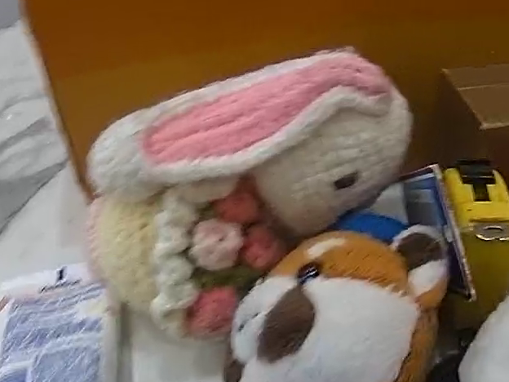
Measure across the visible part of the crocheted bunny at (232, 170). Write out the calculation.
Actual size ~ 11.0 cm
Edge pixels: (108, 283), (359, 56)
Size in pixels = sqrt((359 - 108)**2 + (283 - 56)**2) = 338 px
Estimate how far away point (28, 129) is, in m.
0.34
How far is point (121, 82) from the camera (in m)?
0.21
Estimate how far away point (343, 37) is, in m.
0.21
